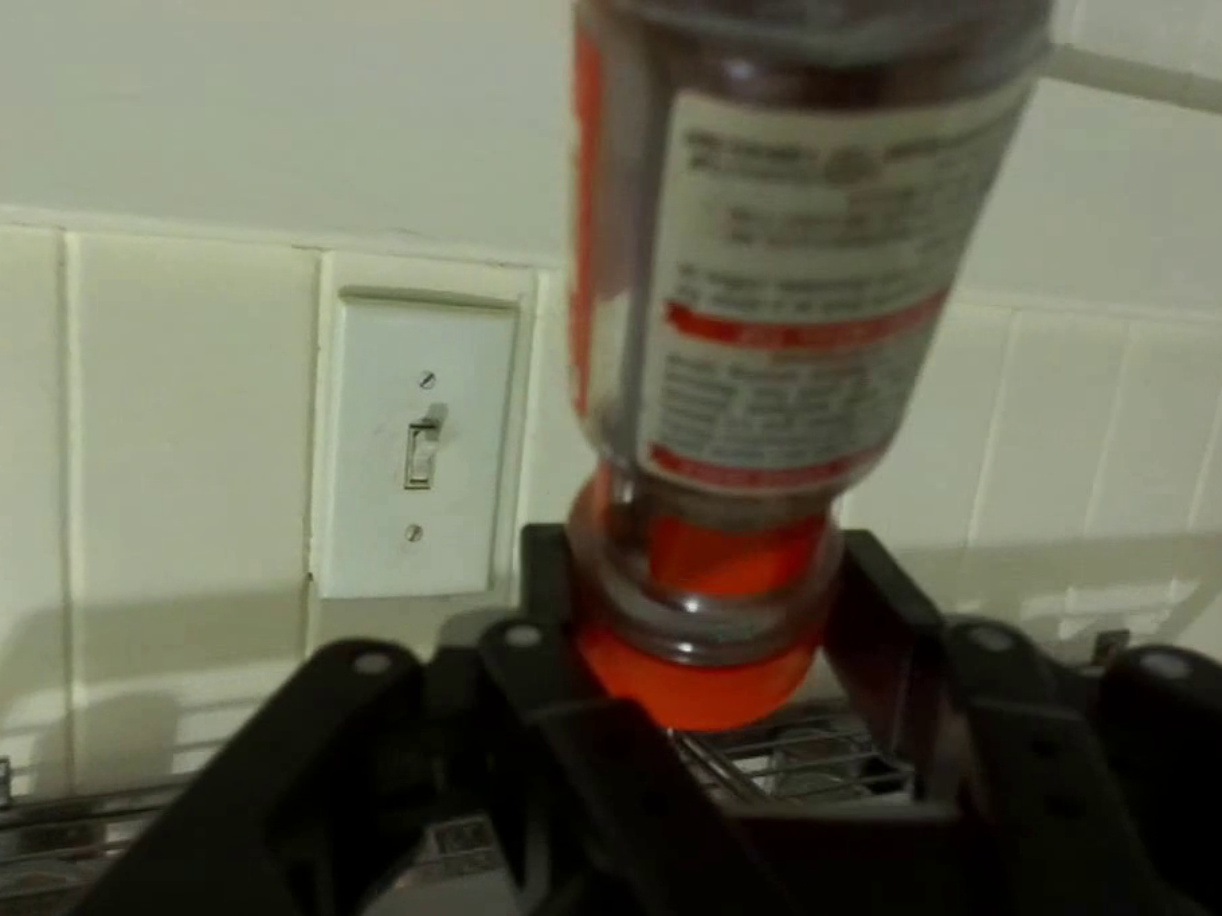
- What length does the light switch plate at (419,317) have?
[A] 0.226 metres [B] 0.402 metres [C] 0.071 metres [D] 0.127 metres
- [D]
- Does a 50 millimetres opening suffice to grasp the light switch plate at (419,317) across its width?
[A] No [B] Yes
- [A]
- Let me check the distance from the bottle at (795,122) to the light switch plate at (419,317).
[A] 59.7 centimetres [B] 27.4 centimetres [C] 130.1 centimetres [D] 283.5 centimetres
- [B]
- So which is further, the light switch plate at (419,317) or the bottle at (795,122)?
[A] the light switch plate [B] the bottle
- [A]
